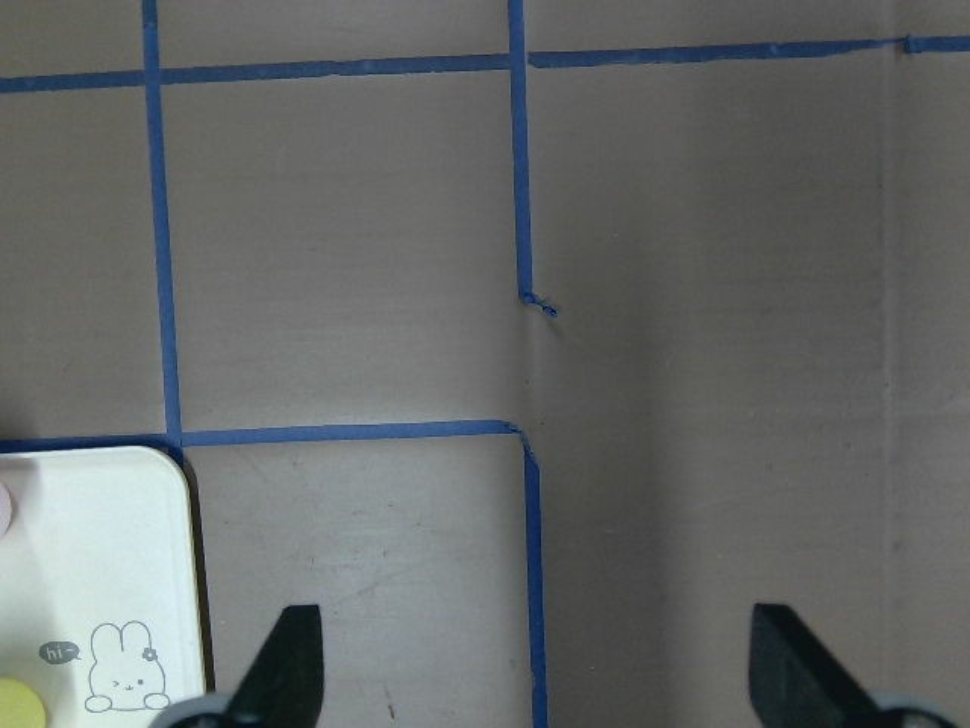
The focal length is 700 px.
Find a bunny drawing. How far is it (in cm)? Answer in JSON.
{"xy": [126, 678], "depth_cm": 48.4}
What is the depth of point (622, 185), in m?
0.464
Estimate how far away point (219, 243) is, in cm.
46.8
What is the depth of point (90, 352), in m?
0.472
